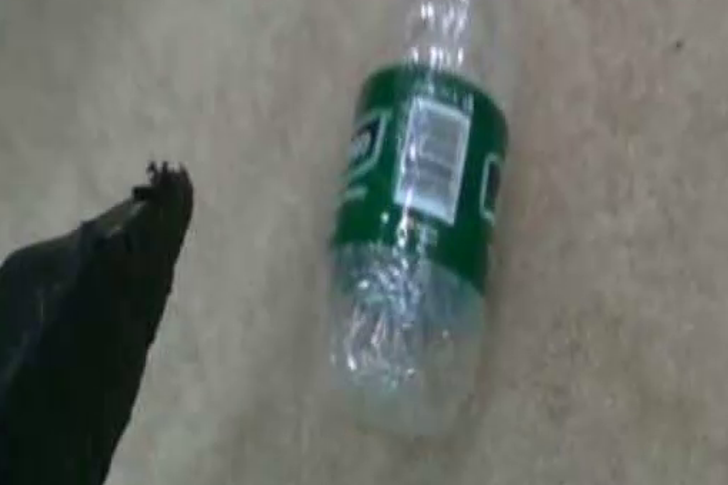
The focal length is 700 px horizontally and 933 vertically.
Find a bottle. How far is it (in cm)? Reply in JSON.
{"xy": [427, 150], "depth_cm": 23.9}
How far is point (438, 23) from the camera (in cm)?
29.2
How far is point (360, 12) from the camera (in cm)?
33.6
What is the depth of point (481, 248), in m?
0.241
